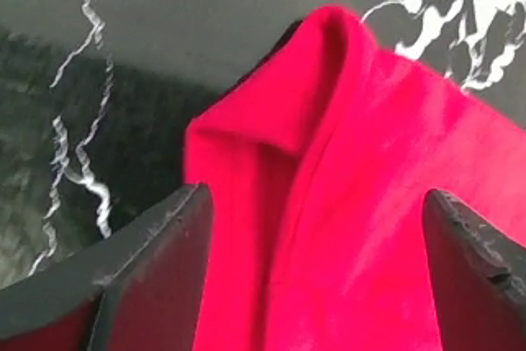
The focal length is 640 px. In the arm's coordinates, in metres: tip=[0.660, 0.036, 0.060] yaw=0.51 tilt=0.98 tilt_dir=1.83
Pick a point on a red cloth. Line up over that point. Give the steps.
Red cloth: at (320, 158)
Going straight down, the gripper lands at: (274, 199)
Offset right in the picture ≈ 0.012 m
Offset up in the picture ≈ 0.013 m
Picture right, in the arm's axes = (cos(yaw), sin(yaw)) = (cos(0.51), sin(0.51)) = (0.873, 0.488)
Picture up, in the arm's axes = (-sin(yaw), cos(yaw)) = (-0.488, 0.873)
Move = offset right × picture right + offset up × picture up = 0.012 × (0.873, 0.488) + 0.013 × (-0.488, 0.873) = (0.004, 0.017) m
Goal = tip + move = (0.660, 0.036) + (0.004, 0.017) = (0.664, 0.053) m
Distance to move = √(0.004² + 0.017²) = 0.017 m
Already lined up (within 0.02 m)? 0.017 < 0.02, so yes
